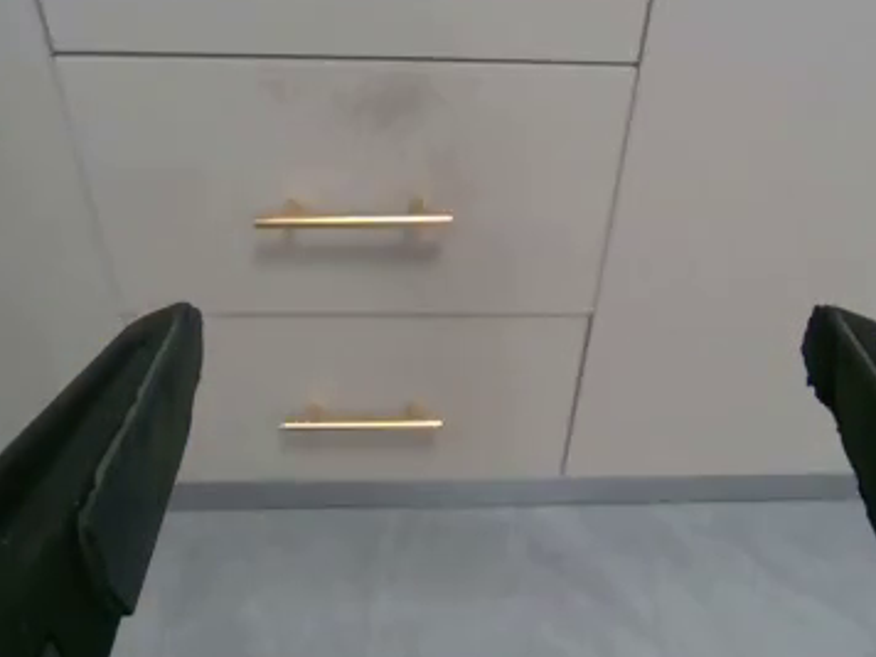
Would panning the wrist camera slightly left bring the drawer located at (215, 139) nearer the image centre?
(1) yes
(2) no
(1)
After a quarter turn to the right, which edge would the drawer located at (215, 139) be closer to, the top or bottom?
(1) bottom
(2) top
(2)
